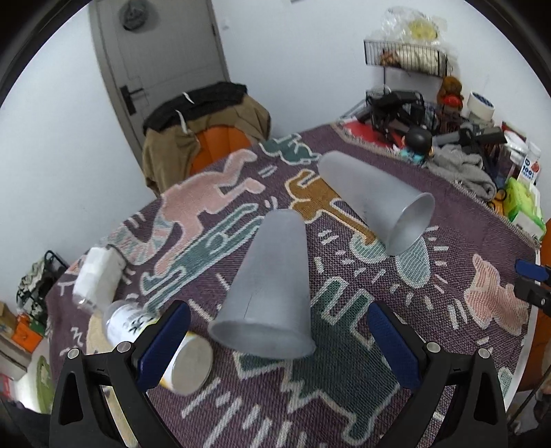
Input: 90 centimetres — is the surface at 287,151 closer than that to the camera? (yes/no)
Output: yes
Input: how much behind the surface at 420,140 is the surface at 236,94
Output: 44.8 centimetres
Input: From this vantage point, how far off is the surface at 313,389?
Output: 15.8 centimetres
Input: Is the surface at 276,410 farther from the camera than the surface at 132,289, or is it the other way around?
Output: the surface at 132,289
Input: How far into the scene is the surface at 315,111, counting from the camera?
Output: 96.4 centimetres
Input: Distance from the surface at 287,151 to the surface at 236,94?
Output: 58.6 centimetres
